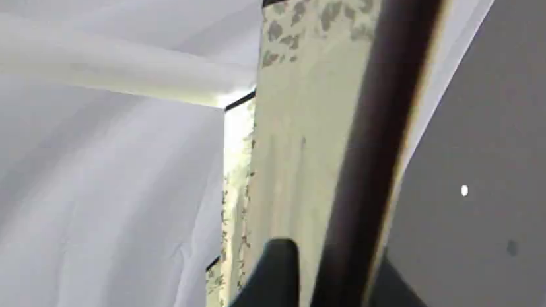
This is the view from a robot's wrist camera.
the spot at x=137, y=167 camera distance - 55.6 inches.
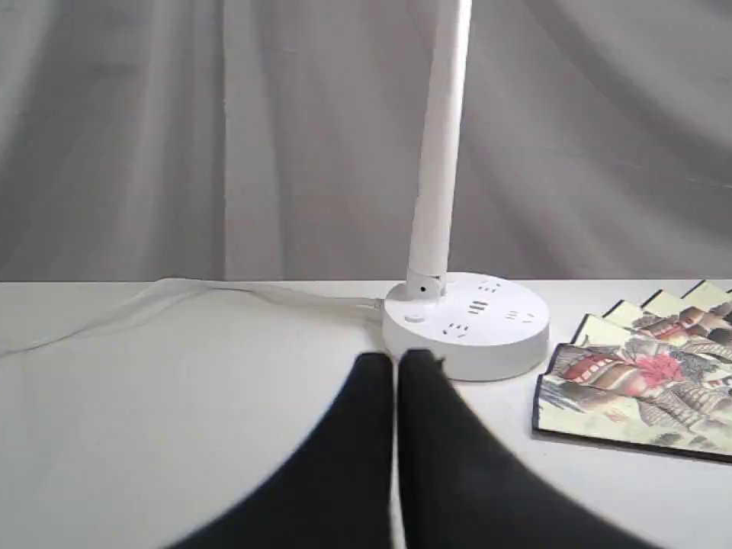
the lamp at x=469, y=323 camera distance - 22.4 inches.
